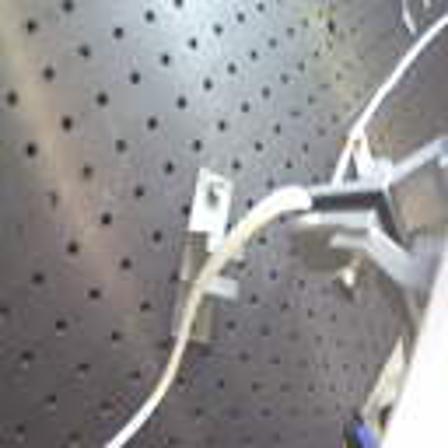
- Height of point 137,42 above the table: 0.0 centimetres
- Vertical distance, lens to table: 21.2 centimetres
